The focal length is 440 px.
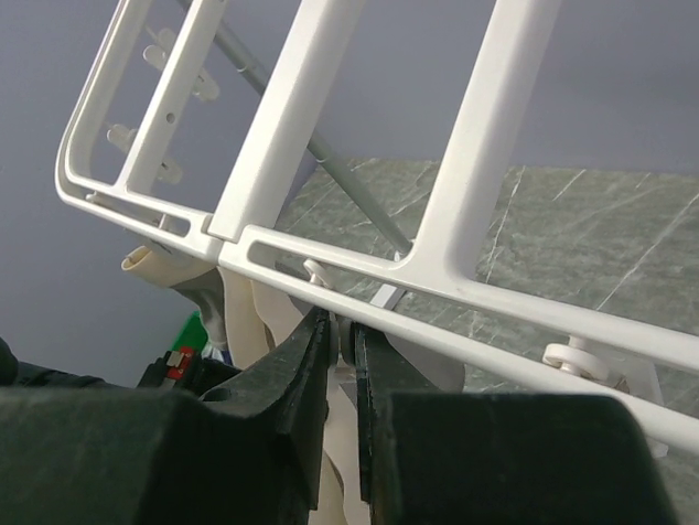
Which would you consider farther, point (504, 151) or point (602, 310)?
point (602, 310)

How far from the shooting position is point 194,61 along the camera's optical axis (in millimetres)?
225

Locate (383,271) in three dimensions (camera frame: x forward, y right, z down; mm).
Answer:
(110, 9, 2)

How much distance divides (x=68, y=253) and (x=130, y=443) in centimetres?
90.6

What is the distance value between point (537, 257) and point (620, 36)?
26.4 cm

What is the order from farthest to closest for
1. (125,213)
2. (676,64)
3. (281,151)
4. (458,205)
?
(676,64) > (125,213) > (281,151) > (458,205)

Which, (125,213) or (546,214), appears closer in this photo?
(125,213)

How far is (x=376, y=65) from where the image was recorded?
0.687 m

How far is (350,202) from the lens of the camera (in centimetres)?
89.2

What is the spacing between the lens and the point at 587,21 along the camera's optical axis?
438 mm

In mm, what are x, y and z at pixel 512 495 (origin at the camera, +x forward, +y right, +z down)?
(29, 11, 16)

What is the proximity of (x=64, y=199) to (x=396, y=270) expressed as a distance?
9.34 inches

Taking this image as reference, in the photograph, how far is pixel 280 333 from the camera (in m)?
0.173

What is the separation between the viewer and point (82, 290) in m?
0.816

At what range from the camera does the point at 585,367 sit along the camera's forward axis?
0.084 metres

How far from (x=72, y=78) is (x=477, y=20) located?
0.669 metres

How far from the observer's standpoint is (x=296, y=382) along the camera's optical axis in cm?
8.4

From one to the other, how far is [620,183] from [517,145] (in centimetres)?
15.3

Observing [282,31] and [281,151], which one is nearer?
[281,151]

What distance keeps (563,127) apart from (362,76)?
0.339 m

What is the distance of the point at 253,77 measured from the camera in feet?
1.403

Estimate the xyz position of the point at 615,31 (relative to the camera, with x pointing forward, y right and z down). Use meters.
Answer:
(0.429, 0.271, -0.235)

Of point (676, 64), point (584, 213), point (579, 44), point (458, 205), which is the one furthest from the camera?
point (584, 213)
